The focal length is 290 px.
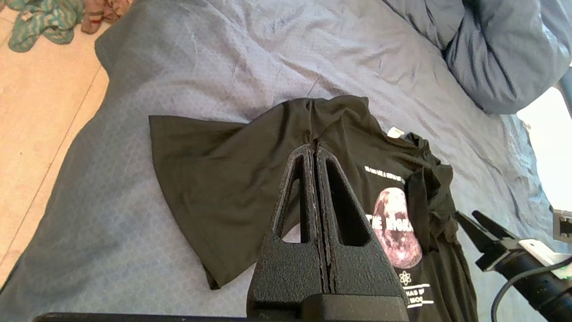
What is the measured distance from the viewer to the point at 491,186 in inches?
33.72

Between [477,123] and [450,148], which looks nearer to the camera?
[450,148]

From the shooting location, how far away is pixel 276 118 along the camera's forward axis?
1.273ft

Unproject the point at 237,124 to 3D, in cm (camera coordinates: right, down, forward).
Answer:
(-5.8, -4.8, 34.5)

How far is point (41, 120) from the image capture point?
76.3 cm

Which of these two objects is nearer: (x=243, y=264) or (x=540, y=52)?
(x=243, y=264)

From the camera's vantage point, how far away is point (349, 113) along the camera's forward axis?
0.478 metres

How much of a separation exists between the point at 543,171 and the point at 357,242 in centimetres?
159.1

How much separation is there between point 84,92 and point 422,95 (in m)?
0.933

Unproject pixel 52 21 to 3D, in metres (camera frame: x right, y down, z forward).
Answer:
(-0.645, -0.399, 0.796)

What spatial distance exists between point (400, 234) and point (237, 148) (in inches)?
12.89

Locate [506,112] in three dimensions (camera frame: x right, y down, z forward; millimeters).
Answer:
(773, -188, 1005)

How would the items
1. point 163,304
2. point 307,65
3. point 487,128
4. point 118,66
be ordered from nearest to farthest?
point 163,304 < point 118,66 < point 307,65 < point 487,128

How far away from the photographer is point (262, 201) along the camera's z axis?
0.344m

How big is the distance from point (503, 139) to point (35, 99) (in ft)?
4.906

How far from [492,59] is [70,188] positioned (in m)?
1.084

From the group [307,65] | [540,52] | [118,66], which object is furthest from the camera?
[540,52]

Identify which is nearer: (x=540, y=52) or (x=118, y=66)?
(x=118, y=66)

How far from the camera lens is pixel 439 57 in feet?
2.921

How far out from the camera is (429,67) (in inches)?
32.21

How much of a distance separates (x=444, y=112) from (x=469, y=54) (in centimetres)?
24.7

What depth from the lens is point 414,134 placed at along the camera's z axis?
627 millimetres

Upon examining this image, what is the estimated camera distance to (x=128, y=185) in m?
0.281
